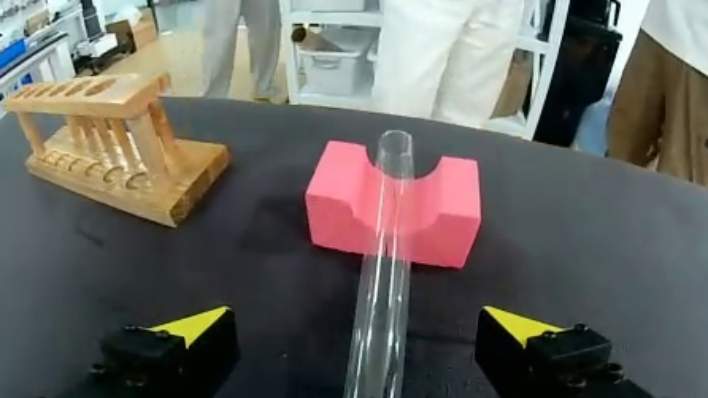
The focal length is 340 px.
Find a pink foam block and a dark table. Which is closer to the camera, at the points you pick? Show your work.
Pink foam block: pixel (437, 214), depth ≈ 14.5 cm
Dark table: pixel (640, 254), depth ≈ 16.9 cm
Comparison: 14.5 < 16.9
Closer to the camera: pink foam block
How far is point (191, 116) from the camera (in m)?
0.274
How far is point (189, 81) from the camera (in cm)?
209.5
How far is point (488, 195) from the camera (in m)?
0.207
